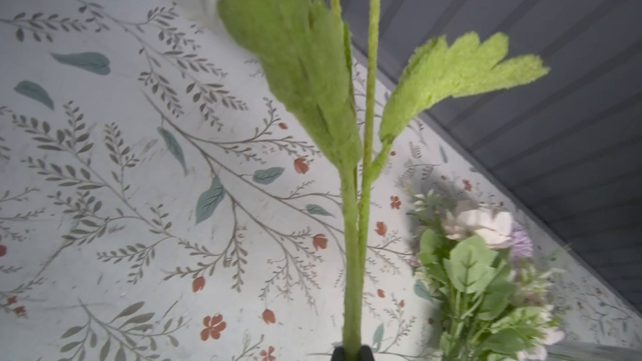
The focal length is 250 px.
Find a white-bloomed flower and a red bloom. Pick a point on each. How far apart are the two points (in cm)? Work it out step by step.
White-bloomed flower: at (485, 222), depth ~ 21.4 cm
Red bloom: at (215, 324), depth ~ 18.1 cm
Difference in the image plane ~ 22.4 cm
Depth difference = 21.4 - 18.1 = 3.3 cm
Total distance = sqrt(difference in the image plane**2 + depth difference**2) = sqrt(22.4**2 + 3.3**2) = 22.6 cm
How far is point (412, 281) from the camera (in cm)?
27.5
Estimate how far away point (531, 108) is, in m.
0.338
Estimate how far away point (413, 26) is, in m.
0.316
